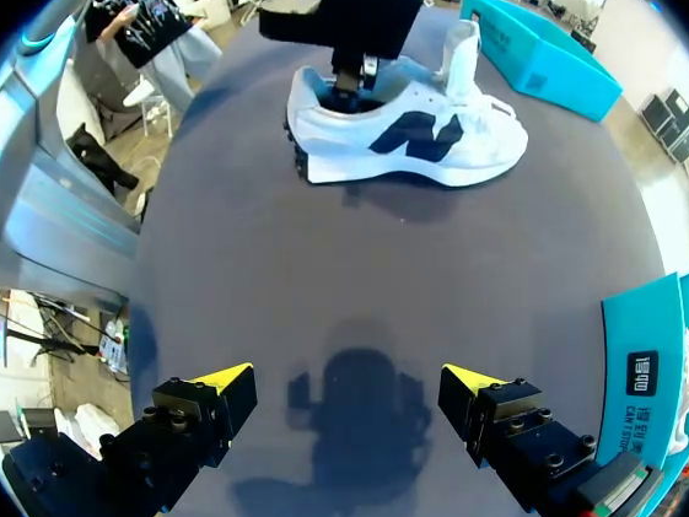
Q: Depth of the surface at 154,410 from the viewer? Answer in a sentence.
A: The distance between the lens and the surface at 154,410 is 5.8 centimeters.
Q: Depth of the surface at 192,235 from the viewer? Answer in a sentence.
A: The distance between the lens and the surface at 192,235 is 28.3 centimeters.
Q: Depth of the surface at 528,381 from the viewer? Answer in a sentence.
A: The distance between the lens and the surface at 528,381 is 20.1 centimeters.
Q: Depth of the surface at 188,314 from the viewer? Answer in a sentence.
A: The distance between the lens and the surface at 188,314 is 25.0 centimeters.
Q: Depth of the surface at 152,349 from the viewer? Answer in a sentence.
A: The distance between the lens and the surface at 152,349 is 23.9 centimeters.
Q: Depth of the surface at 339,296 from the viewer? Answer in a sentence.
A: The distance between the lens and the surface at 339,296 is 24.6 centimeters.
